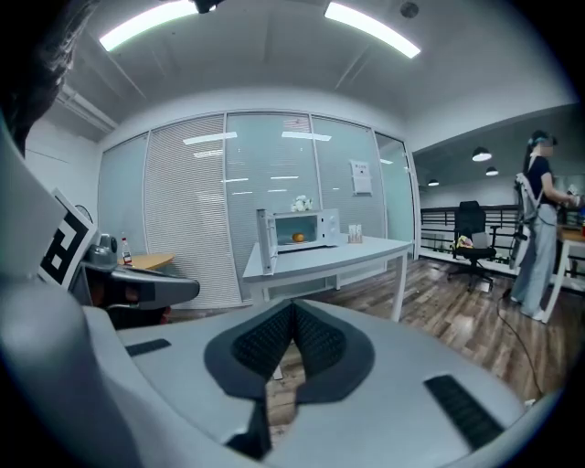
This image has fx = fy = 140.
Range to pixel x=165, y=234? Approximately 1.252m.
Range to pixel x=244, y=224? Approximately 1.445m.
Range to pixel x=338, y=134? Approximately 1.624m.
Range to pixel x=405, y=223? Approximately 2.071m.
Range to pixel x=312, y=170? Approximately 1.571m.
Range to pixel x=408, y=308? Approximately 1.021m.
